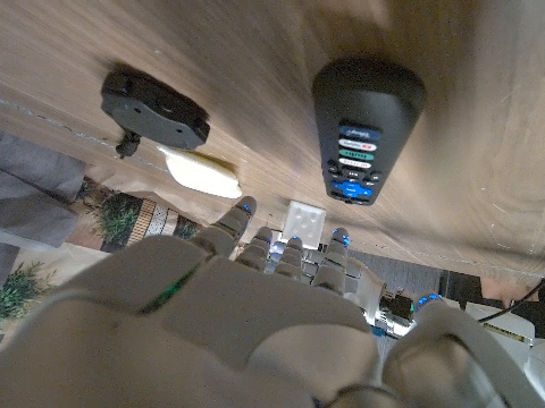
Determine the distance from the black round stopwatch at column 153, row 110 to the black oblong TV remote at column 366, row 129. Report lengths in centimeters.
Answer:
12.3 centimeters
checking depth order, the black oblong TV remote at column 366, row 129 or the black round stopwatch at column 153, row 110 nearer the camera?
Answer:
The black oblong TV remote
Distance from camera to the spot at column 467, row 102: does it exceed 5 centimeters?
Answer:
Yes
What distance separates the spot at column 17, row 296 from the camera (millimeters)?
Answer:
513 millimeters
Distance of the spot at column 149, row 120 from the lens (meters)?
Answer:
0.172 meters
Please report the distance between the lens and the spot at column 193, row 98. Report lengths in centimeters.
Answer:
16.9 centimeters
